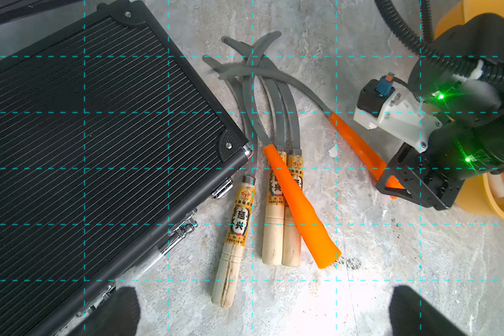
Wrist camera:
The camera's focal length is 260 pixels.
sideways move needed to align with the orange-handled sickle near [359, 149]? 5.4 inches right
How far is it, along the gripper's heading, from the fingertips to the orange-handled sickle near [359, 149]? approx. 10.6 inches
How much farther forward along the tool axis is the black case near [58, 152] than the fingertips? approx. 5.5 inches
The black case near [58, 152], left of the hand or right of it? left
